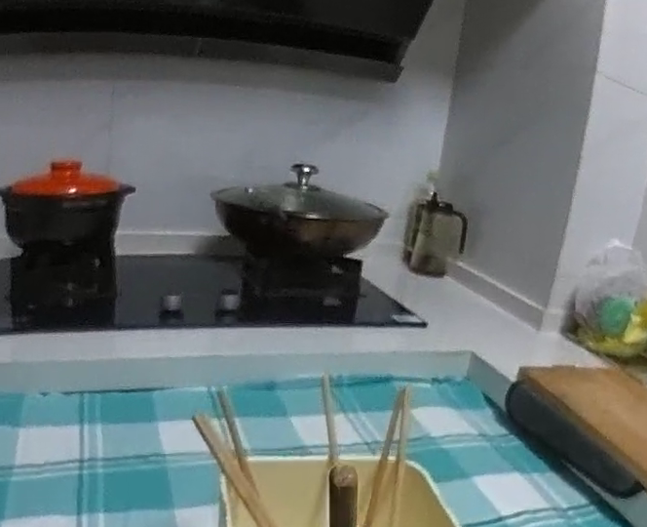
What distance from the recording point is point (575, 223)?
105.6 centimetres

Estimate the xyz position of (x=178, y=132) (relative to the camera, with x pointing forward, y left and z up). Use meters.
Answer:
(1.266, 0.308, 0.294)

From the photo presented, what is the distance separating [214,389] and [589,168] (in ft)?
2.52

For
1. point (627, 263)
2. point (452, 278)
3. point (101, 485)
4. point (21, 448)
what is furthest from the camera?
point (452, 278)

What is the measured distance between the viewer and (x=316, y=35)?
1206mm

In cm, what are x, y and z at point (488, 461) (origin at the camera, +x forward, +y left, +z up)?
(70.8, -20.9, -24.2)

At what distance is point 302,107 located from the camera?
52.91 inches

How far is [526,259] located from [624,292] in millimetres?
226

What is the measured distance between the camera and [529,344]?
1012 millimetres

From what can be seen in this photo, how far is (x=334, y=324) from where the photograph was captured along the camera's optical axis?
960 millimetres

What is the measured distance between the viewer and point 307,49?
1.21 meters

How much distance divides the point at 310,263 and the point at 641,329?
0.60 meters

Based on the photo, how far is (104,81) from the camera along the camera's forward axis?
118.2cm

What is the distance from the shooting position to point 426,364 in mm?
915

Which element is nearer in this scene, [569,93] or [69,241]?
[69,241]

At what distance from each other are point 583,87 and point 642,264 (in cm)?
35.0

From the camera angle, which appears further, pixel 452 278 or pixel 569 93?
pixel 452 278

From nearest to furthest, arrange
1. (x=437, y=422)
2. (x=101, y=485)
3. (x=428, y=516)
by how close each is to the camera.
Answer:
(x=428, y=516) < (x=101, y=485) < (x=437, y=422)

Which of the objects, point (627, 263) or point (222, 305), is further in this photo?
point (627, 263)

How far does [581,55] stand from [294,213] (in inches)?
24.43

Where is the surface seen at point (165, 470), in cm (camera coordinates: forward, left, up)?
(60.4, 17.2, -21.7)

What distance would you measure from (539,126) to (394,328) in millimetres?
525

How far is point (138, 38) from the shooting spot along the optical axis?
110.6 centimetres
